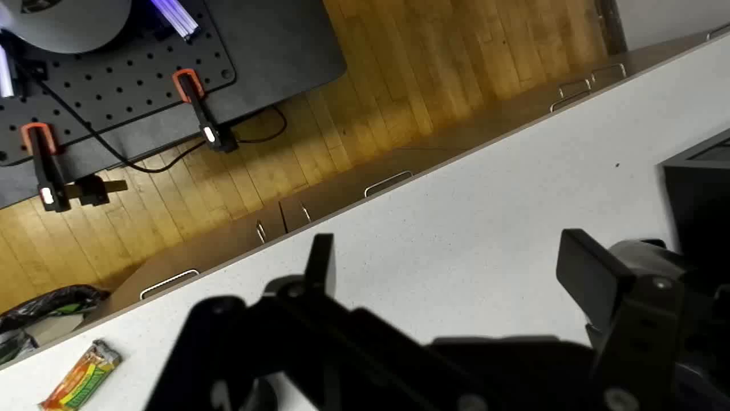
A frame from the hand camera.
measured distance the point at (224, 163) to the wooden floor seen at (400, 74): 69.5 cm
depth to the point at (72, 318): 103.5 cm
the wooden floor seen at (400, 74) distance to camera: 151.9 cm
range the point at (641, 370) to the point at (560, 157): 73.7 cm
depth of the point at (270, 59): 56.5 cm
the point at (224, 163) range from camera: 141.8 cm
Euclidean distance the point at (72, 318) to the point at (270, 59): 89.8 cm
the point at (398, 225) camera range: 68.5 cm
